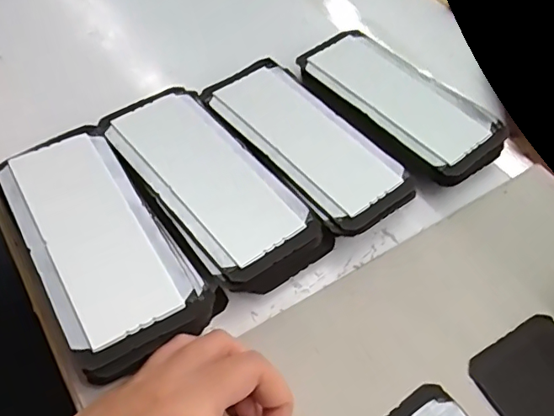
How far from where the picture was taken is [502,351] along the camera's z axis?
30.5 centimetres

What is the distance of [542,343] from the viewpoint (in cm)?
30.9

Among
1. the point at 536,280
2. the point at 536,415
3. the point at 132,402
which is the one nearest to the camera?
the point at 132,402

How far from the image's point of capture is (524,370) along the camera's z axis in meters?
0.30

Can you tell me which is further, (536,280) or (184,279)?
(536,280)

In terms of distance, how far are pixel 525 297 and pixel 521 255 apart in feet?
0.10

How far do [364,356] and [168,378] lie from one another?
11.5 centimetres

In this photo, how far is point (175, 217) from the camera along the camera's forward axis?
0.32 metres

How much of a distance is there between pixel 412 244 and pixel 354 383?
105mm

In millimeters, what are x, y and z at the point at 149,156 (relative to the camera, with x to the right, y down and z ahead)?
(-89, -36, 359)

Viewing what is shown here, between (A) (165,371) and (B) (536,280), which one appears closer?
(A) (165,371)

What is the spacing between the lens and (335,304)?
316mm

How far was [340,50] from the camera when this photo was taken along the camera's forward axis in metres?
0.42

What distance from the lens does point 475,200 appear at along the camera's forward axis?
370 millimetres

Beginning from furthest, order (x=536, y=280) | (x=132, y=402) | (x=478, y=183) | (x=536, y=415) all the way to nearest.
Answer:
1. (x=478, y=183)
2. (x=536, y=280)
3. (x=536, y=415)
4. (x=132, y=402)

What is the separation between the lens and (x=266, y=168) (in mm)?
350

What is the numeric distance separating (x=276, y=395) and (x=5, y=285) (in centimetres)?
26.3

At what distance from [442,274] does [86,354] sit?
218 mm

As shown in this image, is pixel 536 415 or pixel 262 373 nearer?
pixel 262 373

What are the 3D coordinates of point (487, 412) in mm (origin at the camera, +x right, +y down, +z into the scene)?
(116, 112, 284)

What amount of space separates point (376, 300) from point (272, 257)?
72mm

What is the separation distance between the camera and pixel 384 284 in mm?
327

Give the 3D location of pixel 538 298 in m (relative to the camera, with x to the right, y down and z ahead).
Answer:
(0.165, 0.057, 0.325)
